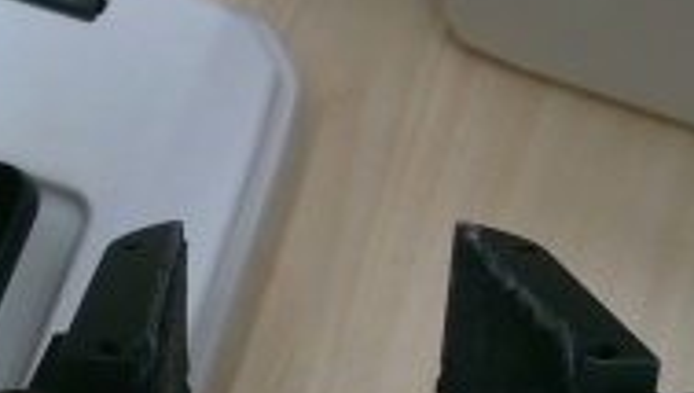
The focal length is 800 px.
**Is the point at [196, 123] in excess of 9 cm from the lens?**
yep

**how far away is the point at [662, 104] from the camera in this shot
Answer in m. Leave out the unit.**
0.232

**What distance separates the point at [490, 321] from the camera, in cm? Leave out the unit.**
9.5

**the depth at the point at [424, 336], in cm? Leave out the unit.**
21.9

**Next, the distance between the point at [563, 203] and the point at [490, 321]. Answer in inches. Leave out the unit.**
5.7

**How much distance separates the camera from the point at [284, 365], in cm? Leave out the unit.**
21.4

